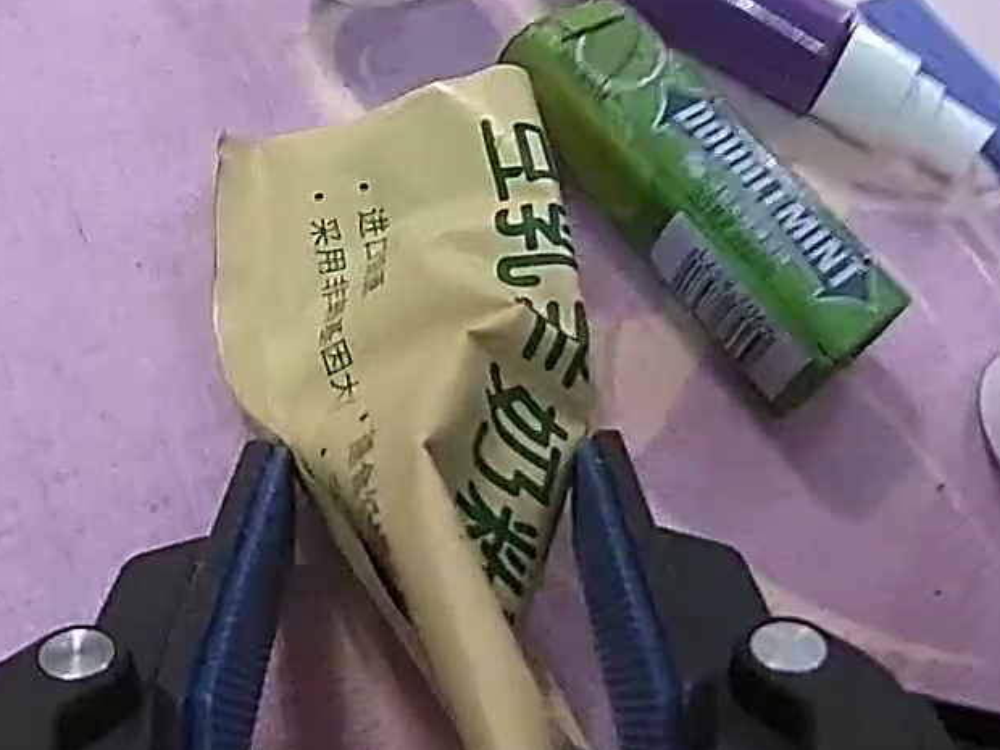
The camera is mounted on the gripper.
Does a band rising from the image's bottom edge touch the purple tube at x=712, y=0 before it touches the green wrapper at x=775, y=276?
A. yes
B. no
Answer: B. no
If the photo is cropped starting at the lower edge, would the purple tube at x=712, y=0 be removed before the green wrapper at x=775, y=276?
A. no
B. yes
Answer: A. no
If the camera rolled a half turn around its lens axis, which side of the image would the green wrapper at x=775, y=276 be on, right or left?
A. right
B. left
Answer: B. left
